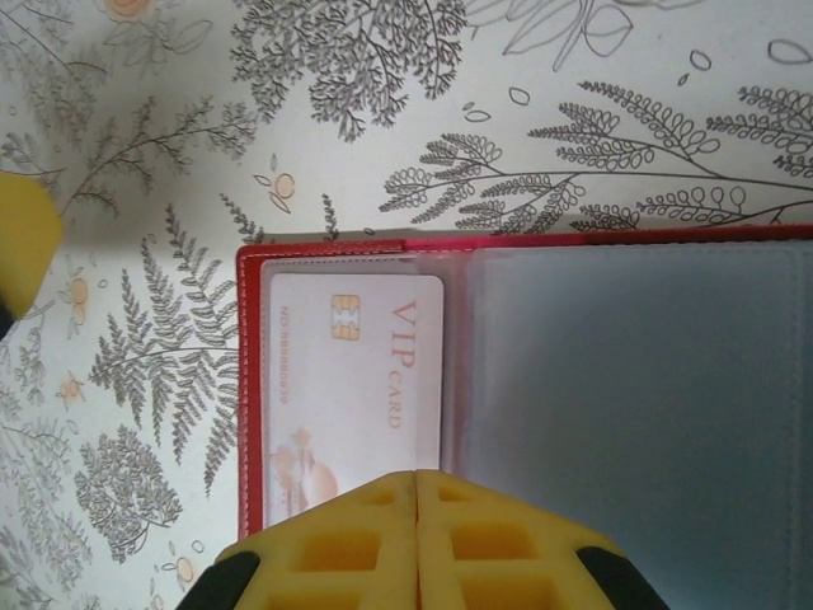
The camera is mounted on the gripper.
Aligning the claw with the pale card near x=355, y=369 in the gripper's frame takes 1.5cm to the left and 0.1cm up.
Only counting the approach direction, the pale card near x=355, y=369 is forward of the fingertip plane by 4.2cm.
